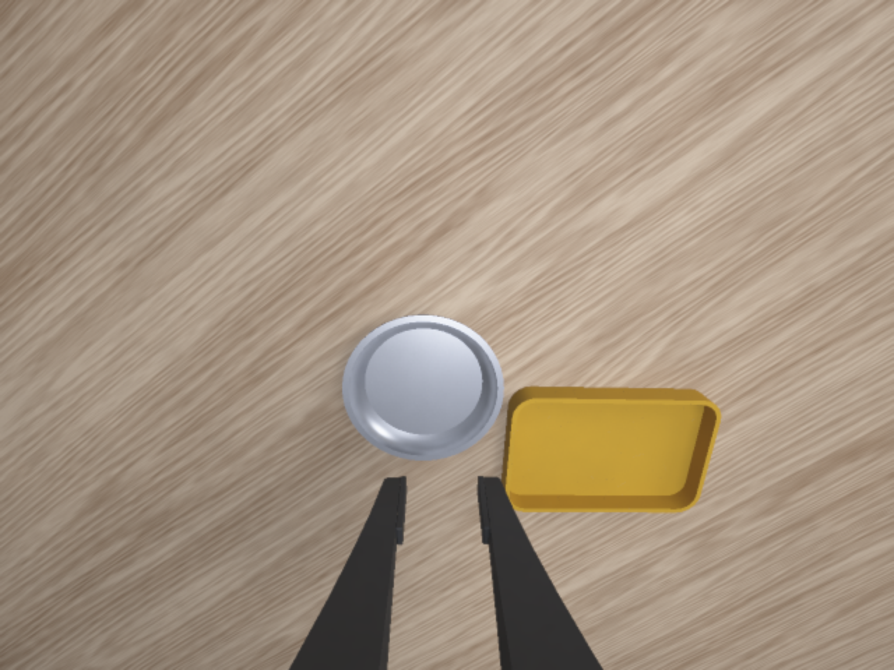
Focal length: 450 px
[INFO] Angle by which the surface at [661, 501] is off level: 85 deg
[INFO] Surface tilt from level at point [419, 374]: 0 deg
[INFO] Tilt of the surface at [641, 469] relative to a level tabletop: 0 deg
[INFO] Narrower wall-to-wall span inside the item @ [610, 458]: 0.057 m
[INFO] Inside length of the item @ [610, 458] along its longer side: 0.090 m
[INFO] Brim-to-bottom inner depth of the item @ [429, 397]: 0.008 m
